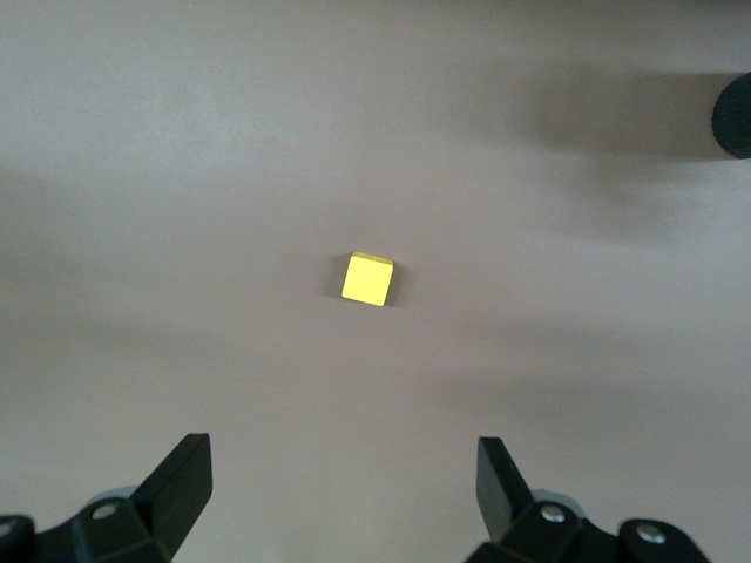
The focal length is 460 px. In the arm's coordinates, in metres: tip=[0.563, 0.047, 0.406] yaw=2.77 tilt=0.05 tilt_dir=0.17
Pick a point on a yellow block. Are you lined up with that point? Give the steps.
Yellow block: at (369, 272)
Where the gripper would land: (379, 290)
Error right in the picture: about -0.012 m
Error up in the picture: about 0.020 m
Picture right, in the arm's axes = (cos(yaw), sin(yaw)) = (cos(2.77), sin(2.77)) = (-0.932, 0.363)
Picture up, in the arm's axes = (-sin(yaw), cos(yaw)) = (-0.363, -0.932)
Move = error right * picture right + error up * picture up = -0.012 * (-0.932, 0.363) + 0.020 * (-0.363, -0.932) = (0.004, -0.023) m
New position = tip + move = (0.563, 0.047) + (0.004, -0.023) = (0.567, 0.024) m
Distance to move = sqrt(0.004^2 + (-0.023)^2) = 0.023 m
Lined up (within 0.02 m)? 0.023 >= 0.02, so no
